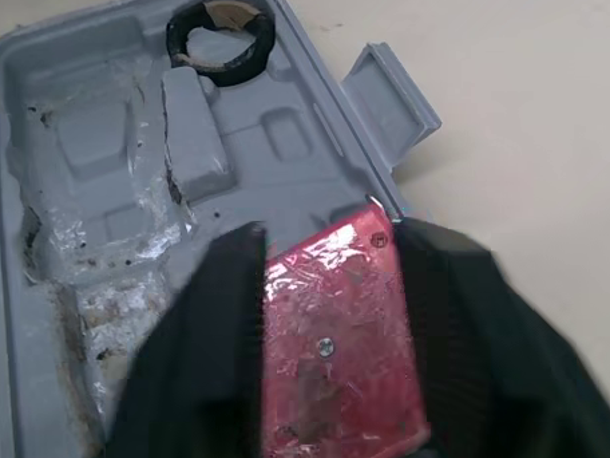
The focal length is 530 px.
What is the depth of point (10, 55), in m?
0.210
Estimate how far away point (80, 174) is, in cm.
19.9
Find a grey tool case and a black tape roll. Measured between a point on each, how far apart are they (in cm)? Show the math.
Grey tool case: pixel (38, 200), depth ≈ 18.9 cm
Black tape roll: pixel (213, 15), depth ≈ 22.5 cm
Difference across the image ≈ 9.8 cm
Depth difference = 22.5 - 18.9 = 3.6 cm
Distance = √(difference across the image² + depth difference²) = √(9.8² + 3.6²) = 10.4 cm
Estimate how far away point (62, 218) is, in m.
0.187
